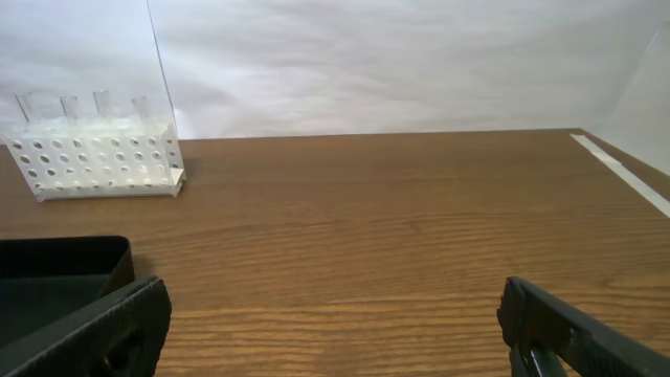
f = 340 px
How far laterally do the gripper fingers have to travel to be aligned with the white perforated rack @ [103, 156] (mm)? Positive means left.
+307
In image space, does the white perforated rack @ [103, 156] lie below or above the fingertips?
above
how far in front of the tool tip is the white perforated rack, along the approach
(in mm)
288
